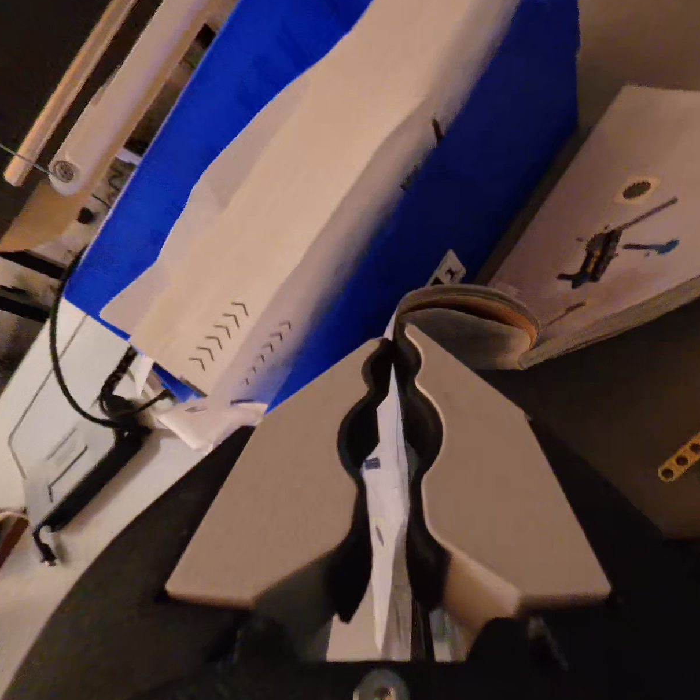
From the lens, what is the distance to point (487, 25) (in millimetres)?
184

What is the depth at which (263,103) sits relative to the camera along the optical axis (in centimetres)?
34.9

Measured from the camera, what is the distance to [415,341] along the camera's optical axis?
0.396 feet

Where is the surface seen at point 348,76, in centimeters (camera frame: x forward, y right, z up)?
(17.7, 0.1, 9.8)

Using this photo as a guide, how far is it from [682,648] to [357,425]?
0.07 meters

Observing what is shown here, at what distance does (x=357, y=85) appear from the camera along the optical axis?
0.582ft

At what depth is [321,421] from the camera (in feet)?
0.32

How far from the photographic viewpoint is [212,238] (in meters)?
0.19

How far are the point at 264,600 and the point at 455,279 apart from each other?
0.23m

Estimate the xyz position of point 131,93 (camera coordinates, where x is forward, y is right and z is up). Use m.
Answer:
(0.288, -0.122, 0.144)

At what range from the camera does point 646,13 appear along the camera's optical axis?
272mm

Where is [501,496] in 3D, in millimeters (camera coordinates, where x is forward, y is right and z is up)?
(76, 26, -25)

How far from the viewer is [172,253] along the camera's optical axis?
0.21 m

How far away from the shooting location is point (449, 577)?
66mm
